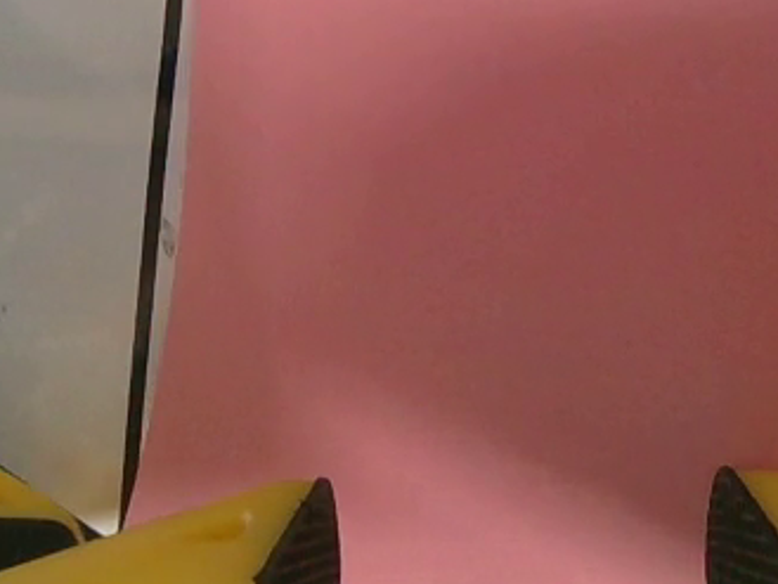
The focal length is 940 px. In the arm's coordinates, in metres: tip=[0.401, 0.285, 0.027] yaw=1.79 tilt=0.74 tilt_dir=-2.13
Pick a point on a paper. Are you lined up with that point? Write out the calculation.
Paper: pixel (568, 176)
Where the gripper would land if lowered straight down: (586, 490)
Error right in the picture ≈ 0.001 m
Error up in the picture ≈ 0.035 m
Picture right, in the arm's axes = (cos(yaw), sin(yaw)) = (cos(1.79), sin(1.79)) = (-0.217, 0.976)
Picture up, in the arm's axes = (-sin(yaw), cos(yaw)) = (-0.976, -0.217)
Move = error right × picture right + error up × picture up = 0.001 × (-0.217, 0.976) + 0.035 × (-0.976, -0.217) = (-0.034, -0.007) m
New position = tip + move = (0.401, 0.285) + (-0.034, -0.007) = (0.367, 0.278) m
Length of the move = √((-0.034)² + (-0.007)²) = 0.035 m
Lined up (within 0.02 m)? 0.035 ≥ 0.02, so no
